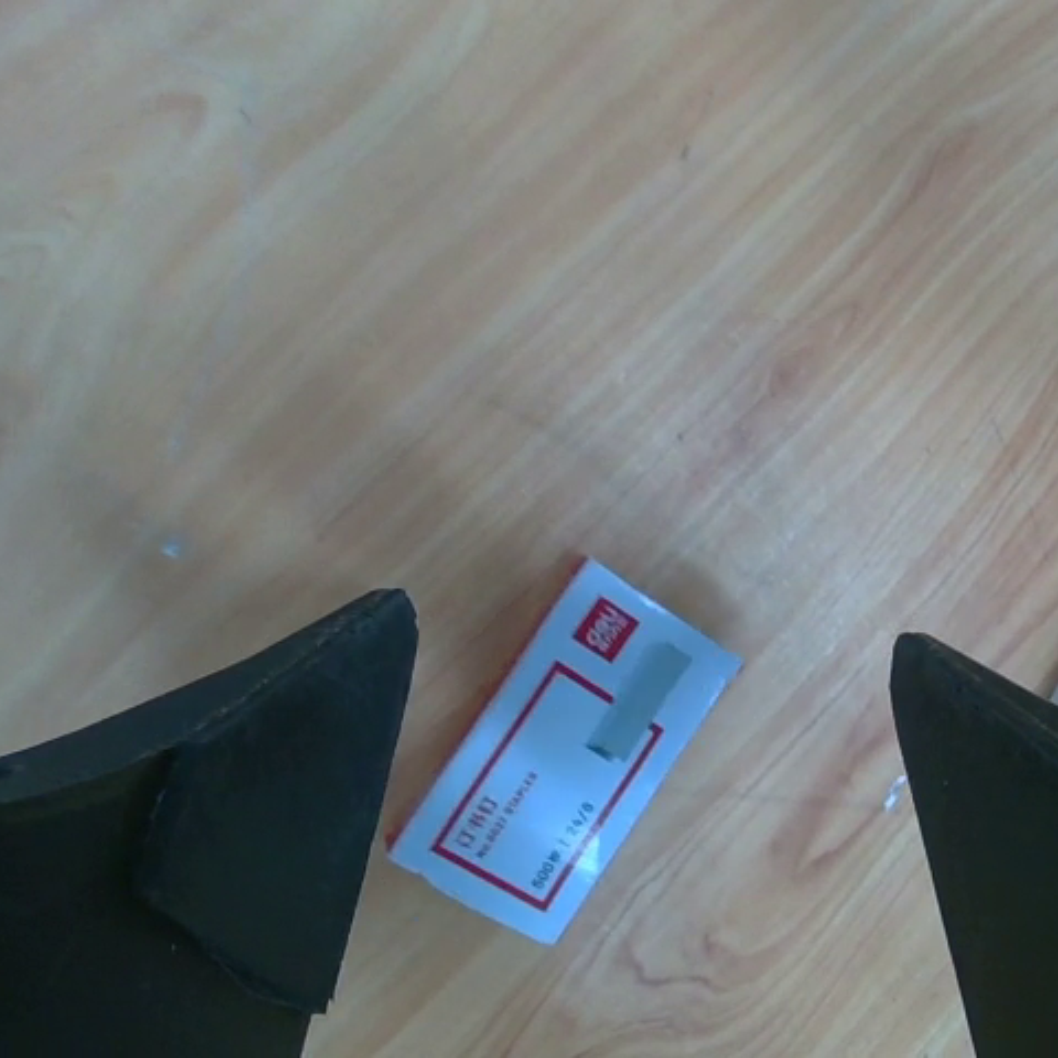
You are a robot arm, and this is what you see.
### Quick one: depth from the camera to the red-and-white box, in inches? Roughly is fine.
7

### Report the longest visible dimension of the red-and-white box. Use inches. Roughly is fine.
3

